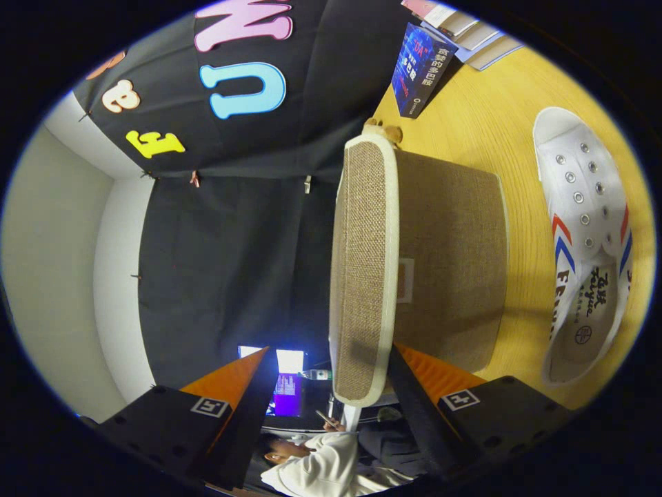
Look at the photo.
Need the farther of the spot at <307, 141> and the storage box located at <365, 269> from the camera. spot at <307, 141>
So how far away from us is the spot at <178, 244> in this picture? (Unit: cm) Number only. 112
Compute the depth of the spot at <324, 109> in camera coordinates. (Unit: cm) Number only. 71
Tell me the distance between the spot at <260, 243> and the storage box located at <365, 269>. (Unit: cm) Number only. 106
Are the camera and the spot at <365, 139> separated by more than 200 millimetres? no
